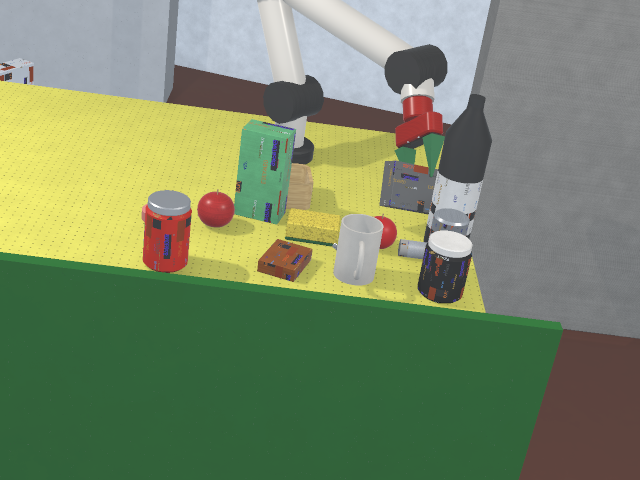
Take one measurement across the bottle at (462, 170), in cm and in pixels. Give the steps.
Actual size: about 8.4 cm
Edge pixels: (439, 165), (483, 175)
Apparent size = sqrt((483 - 439)^2 + (175 - 165)^2) = 45 px
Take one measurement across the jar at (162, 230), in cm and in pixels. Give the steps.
Actual size: about 7.7 cm
Edge pixels: (144, 230), (189, 232)
Apparent size = sqrt((189 - 144)^2 + (232 - 230)^2) = 45 px
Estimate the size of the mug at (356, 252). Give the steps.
Actual size: about 13.0 cm
Edge pixels: (352, 284), (363, 214)
Apparent size = sqrt((363 - 352)^2 + (284 - 214)^2) = 71 px
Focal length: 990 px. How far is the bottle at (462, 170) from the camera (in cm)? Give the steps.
Distance from the camera = focal length * actual size / apparent size = 990 * 8.4 / 45 = 184.8 cm
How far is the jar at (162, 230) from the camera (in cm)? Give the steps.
Distance from the camera = focal length * actual size / apparent size = 990 * 7.7 / 45 = 169.4 cm
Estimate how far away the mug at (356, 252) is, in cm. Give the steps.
Distance from the camera = focal length * actual size / apparent size = 990 * 13.0 / 71 = 181.3 cm
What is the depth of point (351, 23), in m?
2.061
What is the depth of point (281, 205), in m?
1.940
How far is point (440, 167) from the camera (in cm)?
187.9
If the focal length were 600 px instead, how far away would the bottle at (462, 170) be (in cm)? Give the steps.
Distance from the camera = focal length * actual size / apparent size = 600 * 8.4 / 45 = 112.0 cm
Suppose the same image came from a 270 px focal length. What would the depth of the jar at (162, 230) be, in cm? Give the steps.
Distance from the camera = focal length * actual size / apparent size = 270 * 7.7 / 45 = 46.2 cm
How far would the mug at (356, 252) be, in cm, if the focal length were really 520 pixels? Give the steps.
Distance from the camera = focal length * actual size / apparent size = 520 * 13.0 / 71 = 95.2 cm
